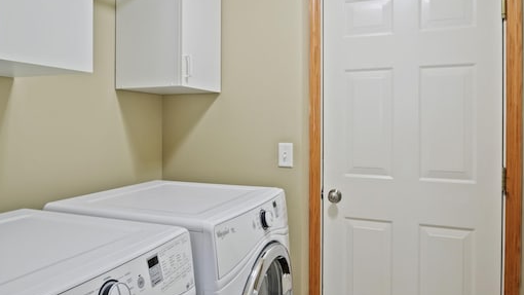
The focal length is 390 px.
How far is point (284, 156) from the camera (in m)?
2.031
